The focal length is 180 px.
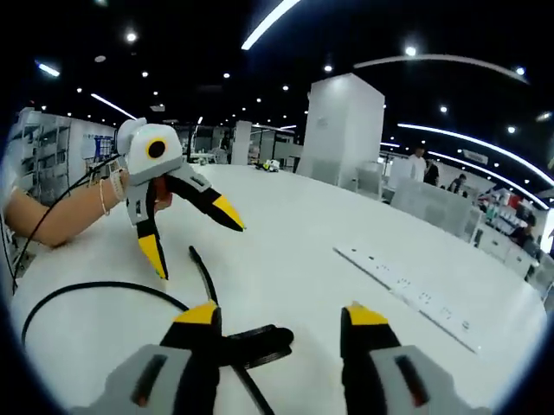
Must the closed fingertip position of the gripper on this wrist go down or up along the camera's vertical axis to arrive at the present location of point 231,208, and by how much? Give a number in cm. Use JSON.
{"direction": "up", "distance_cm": 6.9}

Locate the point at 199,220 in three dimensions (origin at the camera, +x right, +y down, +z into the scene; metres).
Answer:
(-0.161, 0.001, 0.342)

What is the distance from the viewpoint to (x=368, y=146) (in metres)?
2.754

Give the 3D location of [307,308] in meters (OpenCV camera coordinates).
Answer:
(0.029, 0.090, 0.170)

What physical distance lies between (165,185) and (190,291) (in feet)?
0.483

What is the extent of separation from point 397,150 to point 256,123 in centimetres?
543.9

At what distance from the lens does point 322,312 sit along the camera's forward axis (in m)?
0.166

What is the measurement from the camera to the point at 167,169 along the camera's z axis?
19.5 cm

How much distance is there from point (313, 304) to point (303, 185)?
2.689 feet

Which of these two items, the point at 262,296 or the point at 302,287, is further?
the point at 302,287

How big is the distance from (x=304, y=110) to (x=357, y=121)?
3.190m

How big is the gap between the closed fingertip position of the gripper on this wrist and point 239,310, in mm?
66

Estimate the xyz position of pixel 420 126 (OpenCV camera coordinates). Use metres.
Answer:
(3.841, -2.570, 3.356)

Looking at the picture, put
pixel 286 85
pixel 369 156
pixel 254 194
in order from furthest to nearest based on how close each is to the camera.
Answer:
pixel 286 85 → pixel 369 156 → pixel 254 194

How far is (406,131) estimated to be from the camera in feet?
13.867

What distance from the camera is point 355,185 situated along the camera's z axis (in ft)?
8.044

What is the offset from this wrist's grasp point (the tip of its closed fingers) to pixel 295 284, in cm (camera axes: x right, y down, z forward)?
(0.8, 2.1, 7.8)

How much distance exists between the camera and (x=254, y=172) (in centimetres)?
121.2

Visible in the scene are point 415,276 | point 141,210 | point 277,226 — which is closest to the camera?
point 141,210

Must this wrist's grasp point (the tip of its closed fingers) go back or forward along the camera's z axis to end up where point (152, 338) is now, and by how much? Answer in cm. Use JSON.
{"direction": "back", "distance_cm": 2.7}

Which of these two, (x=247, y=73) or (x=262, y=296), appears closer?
(x=262, y=296)

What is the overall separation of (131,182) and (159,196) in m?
0.056

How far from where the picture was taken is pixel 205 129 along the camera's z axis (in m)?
5.918

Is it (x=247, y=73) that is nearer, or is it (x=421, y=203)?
(x=421, y=203)

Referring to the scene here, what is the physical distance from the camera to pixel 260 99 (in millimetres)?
4424

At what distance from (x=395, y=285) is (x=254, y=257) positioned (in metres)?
0.207

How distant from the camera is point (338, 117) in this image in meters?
2.483
